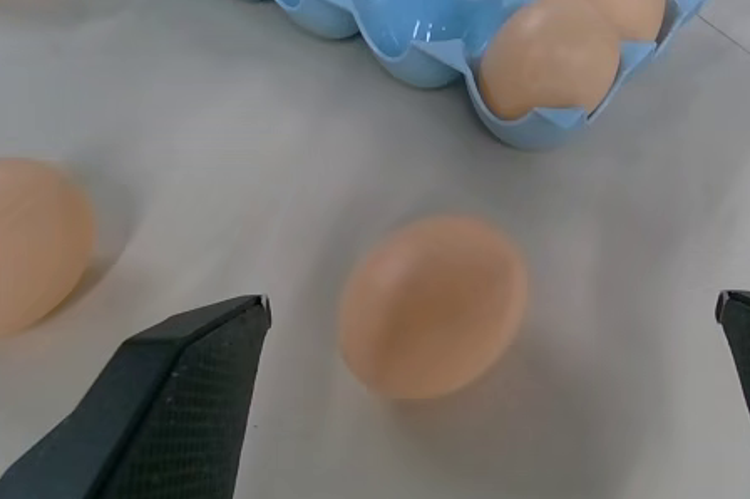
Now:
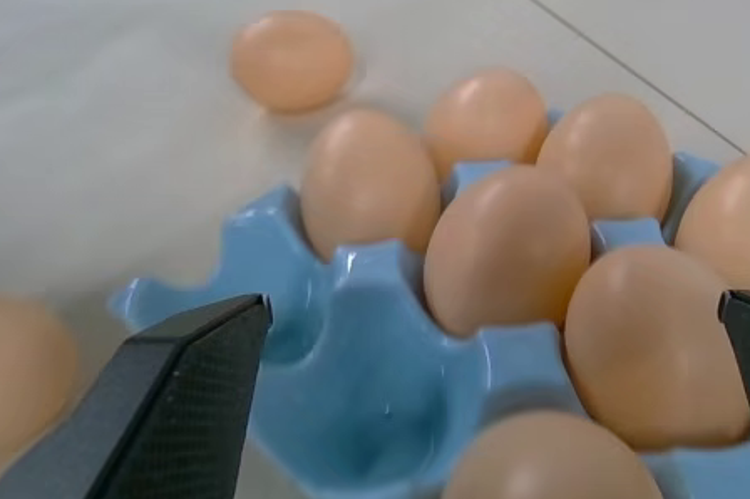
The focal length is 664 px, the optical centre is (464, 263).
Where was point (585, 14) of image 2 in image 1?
out of view
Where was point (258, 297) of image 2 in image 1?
on the gripper
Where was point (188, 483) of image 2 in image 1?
on the gripper
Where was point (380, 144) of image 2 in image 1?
out of view
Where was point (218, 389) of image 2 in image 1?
on the gripper
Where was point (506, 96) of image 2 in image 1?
out of view
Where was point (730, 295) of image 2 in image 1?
on the gripper
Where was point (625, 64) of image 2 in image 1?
out of view
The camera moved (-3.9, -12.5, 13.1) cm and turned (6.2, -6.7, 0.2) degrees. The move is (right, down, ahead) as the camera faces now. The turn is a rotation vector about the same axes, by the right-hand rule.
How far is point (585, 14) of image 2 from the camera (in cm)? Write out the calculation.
Same point in image 1: out of view, so can't triangulate
Depth by eye ≈ 34.7 cm
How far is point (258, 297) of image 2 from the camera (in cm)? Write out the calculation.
Same point in image 1: it moves with the camera, so can't triangulate
Depth by eye ≈ 10.2 cm
